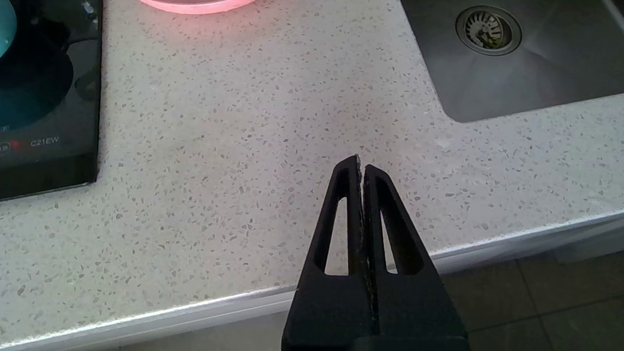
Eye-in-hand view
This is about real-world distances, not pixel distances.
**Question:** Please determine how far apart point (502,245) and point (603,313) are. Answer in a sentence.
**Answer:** They're about 108.5 cm apart.

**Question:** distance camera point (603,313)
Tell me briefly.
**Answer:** About 99.7 cm.

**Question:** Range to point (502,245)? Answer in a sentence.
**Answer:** That's 26.3 cm.

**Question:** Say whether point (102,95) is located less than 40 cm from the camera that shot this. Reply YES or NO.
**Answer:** YES

